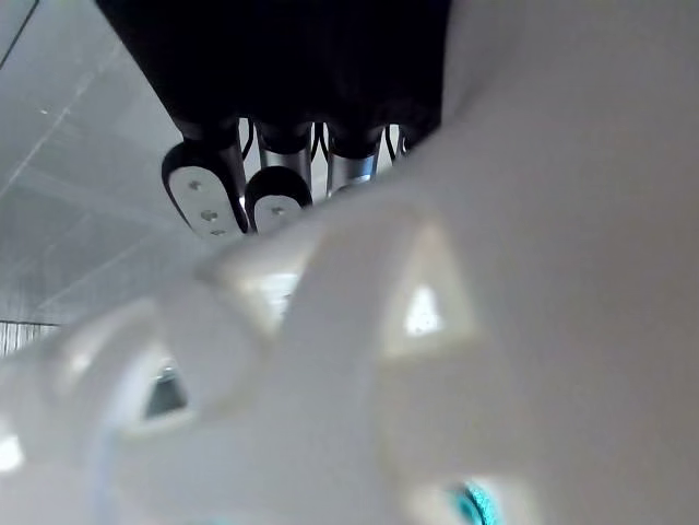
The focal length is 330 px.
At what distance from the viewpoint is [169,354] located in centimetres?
12.3

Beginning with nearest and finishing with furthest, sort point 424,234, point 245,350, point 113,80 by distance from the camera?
point 424,234 < point 245,350 < point 113,80

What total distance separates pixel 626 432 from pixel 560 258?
0.03 m

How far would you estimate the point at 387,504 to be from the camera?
0.08 meters

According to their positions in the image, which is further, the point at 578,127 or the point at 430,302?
the point at 430,302

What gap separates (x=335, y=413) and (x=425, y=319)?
0.03 m

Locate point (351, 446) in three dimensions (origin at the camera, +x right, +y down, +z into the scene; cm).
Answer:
(-0.2, 4.2, 8.0)

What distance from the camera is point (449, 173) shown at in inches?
2.56

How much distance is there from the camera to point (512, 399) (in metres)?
0.06

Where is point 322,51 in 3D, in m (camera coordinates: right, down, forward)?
(-0.006, -0.035, 0.052)

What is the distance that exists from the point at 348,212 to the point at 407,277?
0.075ft

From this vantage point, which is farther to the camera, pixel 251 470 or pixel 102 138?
pixel 102 138

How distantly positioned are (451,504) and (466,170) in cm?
7.4

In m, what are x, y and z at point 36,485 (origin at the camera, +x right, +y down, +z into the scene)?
(-0.145, 0.095, 0.146)

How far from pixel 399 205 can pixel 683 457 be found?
0.210ft

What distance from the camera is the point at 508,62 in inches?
2.01

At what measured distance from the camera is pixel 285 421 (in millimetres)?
89

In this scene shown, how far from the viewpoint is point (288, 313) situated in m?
0.09

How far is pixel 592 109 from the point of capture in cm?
5.0

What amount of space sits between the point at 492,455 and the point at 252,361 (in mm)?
67

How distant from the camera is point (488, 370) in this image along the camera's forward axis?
64mm

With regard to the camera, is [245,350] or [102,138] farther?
[102,138]

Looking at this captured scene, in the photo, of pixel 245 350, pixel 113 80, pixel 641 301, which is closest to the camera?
pixel 641 301
